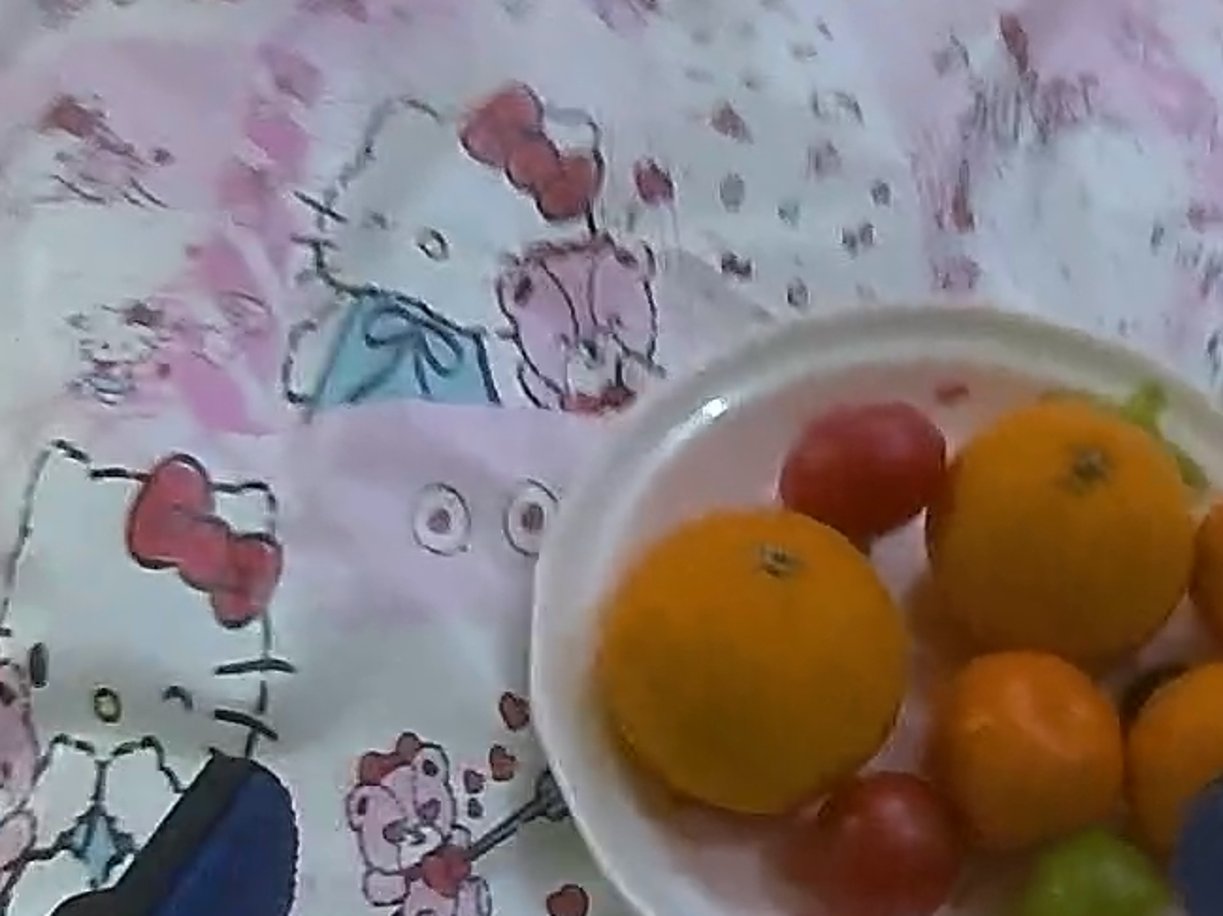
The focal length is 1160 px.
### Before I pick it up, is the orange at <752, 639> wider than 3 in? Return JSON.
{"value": false}

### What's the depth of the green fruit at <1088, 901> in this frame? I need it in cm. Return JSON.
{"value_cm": 20.9}

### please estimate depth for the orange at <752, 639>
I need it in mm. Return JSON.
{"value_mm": 216}

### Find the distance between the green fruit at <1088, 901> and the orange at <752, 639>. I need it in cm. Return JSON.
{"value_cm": 8.5}

